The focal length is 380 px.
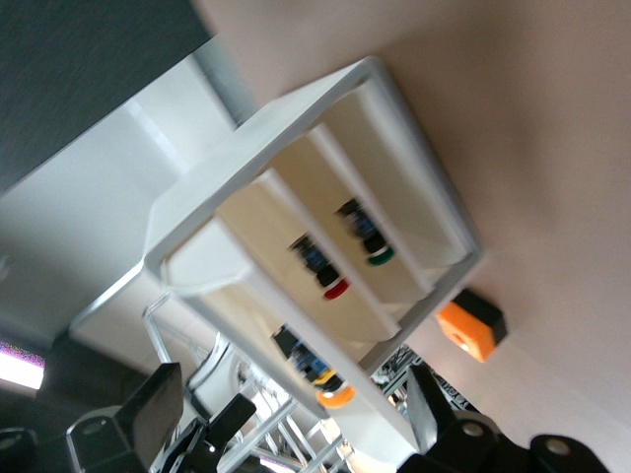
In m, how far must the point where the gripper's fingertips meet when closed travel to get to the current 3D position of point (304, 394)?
0.328

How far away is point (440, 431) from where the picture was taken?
11.3 centimetres

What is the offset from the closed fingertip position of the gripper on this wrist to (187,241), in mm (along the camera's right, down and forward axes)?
(-105, -61, 173)

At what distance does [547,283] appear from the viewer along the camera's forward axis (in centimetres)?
41.6

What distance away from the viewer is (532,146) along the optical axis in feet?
0.974

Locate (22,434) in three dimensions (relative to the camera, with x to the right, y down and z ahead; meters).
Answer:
(-0.078, 0.051, 0.099)

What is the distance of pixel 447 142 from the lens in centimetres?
38.3

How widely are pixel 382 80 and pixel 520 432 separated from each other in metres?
1.039

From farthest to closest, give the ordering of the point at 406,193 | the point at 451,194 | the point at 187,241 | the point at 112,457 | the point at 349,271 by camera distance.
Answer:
the point at 406,193
the point at 451,194
the point at 349,271
the point at 187,241
the point at 112,457

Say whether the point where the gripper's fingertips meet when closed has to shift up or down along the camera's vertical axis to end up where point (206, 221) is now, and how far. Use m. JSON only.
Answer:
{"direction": "up", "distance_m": 0.080}

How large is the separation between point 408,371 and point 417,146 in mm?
310

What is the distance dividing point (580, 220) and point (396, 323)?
0.756 feet

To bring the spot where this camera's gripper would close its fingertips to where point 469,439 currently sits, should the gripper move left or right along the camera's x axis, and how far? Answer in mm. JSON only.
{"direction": "right", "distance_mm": 50}

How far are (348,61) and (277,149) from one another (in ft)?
0.493

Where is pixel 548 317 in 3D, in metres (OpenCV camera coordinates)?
(0.283, 0.095, 0.467)

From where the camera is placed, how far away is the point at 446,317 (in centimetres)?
60.4

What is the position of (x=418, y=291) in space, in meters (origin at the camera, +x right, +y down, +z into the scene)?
(0.124, 0.063, 0.473)

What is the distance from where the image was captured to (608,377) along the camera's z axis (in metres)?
0.453

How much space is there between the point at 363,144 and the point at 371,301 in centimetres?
17.9

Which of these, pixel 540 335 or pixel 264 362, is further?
pixel 540 335

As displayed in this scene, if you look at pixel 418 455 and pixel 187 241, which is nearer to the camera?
pixel 418 455

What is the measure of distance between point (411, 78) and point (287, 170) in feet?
0.489

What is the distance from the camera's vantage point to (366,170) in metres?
0.461

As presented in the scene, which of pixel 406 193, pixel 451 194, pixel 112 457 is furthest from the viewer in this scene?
pixel 406 193

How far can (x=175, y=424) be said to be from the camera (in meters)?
0.142

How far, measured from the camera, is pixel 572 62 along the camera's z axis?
22.8 centimetres
